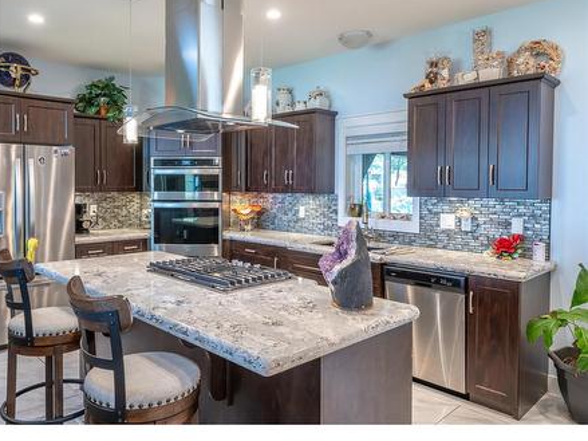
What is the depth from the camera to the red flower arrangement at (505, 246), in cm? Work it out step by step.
Edge pixels: (490, 246), (522, 246)
Actual size parallel to the image plane ≈ 23.0 cm
Apparent size = 522 − 490 = 32 px
Focal length ≈ 470 px
Distance from the camera = focal length × actual size ÷ apparent size = 470 × 23.0 ÷ 32 = 337.8 cm
